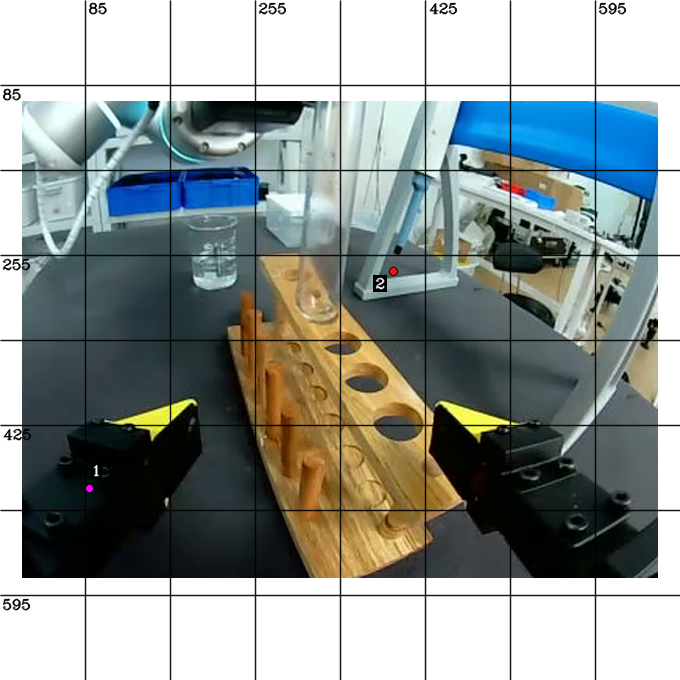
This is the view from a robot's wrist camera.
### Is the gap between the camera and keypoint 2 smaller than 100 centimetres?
Yes

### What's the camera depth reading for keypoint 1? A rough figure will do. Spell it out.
Five centimetres

